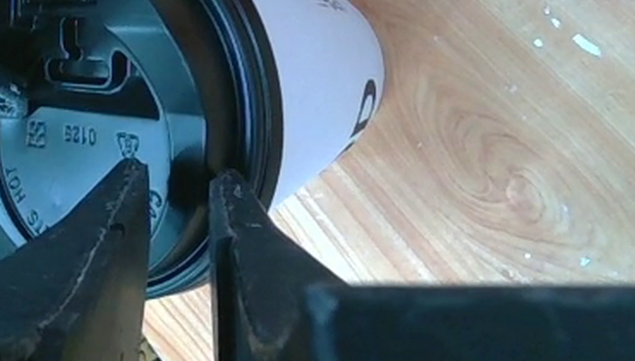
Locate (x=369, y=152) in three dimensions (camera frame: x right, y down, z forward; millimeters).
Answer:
(17, -11, 263)

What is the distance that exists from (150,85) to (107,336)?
6.3 centimetres

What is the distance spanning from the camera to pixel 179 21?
0.141m

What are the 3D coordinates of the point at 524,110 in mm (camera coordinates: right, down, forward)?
(63, -22, 239)

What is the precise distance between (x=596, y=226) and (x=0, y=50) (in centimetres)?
18.0

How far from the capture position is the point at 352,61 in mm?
218

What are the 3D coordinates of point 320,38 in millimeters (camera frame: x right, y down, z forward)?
(0, -38, 196)

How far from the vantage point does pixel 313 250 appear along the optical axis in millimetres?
281

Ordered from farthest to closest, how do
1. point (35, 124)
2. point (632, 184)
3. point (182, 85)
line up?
point (632, 184)
point (35, 124)
point (182, 85)

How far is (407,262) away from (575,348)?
0.764 ft

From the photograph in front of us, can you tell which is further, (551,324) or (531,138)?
(531,138)

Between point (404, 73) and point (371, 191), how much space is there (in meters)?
0.043

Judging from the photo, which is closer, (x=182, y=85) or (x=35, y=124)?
(x=182, y=85)

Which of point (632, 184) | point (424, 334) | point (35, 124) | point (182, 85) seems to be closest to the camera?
point (424, 334)

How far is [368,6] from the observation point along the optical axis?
0.826ft

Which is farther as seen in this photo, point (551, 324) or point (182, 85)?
point (182, 85)

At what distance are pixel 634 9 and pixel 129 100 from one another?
150mm

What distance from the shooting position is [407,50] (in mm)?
250

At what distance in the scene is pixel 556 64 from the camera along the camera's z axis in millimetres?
233

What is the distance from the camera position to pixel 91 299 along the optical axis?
0.271 ft

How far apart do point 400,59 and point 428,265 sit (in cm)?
7.1

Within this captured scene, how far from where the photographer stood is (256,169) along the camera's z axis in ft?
0.503

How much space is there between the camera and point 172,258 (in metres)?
0.158
